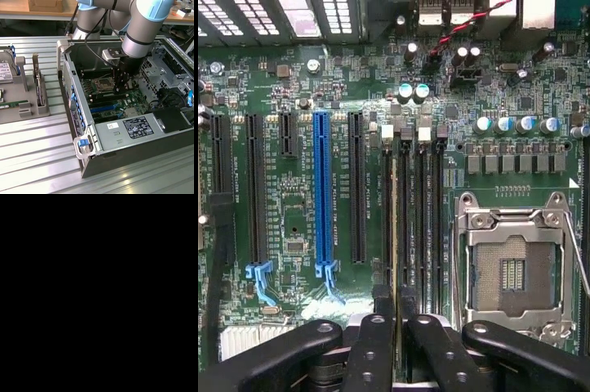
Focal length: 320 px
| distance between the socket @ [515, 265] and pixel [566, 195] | 54mm |
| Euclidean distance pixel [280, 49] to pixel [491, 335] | 189mm |
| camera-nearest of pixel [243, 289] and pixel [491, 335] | pixel [491, 335] |
